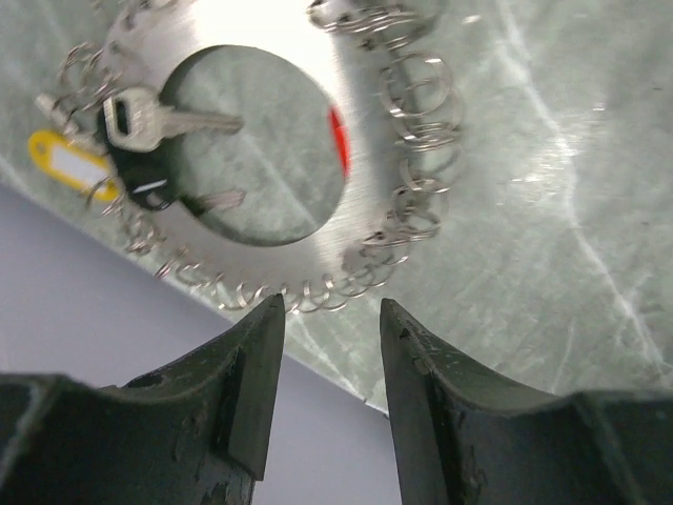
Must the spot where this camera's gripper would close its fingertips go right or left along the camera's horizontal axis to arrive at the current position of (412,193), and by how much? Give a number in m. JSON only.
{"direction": "right", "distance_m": 0.031}

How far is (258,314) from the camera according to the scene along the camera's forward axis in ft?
0.400

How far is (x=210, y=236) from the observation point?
201 mm

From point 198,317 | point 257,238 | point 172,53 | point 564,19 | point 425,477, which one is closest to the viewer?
point 425,477

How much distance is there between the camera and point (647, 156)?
0.486 feet

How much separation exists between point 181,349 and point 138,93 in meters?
0.147

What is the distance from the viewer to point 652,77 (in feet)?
0.446

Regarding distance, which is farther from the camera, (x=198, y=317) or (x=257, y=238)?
(x=198, y=317)

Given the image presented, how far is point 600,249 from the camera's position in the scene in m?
0.170

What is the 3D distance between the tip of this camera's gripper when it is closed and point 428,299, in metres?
0.068

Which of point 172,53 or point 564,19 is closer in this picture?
point 564,19

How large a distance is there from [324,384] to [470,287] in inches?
4.72

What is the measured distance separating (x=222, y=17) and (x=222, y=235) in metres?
0.099

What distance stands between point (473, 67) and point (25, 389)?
0.511 ft

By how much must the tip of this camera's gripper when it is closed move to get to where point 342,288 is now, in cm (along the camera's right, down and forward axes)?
(0.2, -0.2, 6.0)

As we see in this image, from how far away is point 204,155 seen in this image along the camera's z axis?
18.7cm

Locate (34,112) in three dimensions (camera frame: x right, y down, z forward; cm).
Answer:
(-14.5, -6.9, 19.6)

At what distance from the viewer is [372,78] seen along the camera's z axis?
15.5 cm

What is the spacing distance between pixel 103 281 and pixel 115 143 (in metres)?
0.110

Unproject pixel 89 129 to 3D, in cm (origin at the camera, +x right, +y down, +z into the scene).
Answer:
(-11.7, -6.0, 19.4)

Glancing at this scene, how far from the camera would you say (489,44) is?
14.1 cm

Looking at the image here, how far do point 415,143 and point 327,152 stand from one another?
0.037 metres

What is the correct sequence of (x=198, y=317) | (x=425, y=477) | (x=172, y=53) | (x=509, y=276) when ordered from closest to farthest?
1. (x=425, y=477)
2. (x=172, y=53)
3. (x=509, y=276)
4. (x=198, y=317)

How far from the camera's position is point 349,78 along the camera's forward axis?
0.510 feet

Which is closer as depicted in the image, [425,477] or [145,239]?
[425,477]

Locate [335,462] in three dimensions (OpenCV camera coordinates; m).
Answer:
(0.000, 0.126, 0.249)

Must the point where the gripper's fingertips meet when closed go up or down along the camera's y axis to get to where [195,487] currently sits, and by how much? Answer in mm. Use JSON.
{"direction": "down", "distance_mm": 19}
